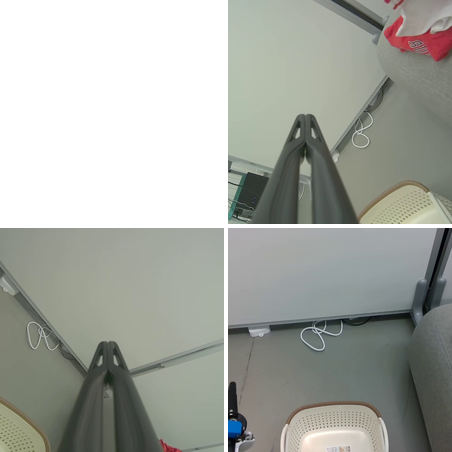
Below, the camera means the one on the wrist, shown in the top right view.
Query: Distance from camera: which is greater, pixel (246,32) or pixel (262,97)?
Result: pixel (262,97)
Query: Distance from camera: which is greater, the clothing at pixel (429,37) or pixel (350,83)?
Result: pixel (350,83)
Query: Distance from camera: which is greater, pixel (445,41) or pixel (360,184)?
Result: pixel (360,184)
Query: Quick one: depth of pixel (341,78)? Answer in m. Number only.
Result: 0.756
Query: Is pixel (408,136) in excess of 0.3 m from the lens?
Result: yes
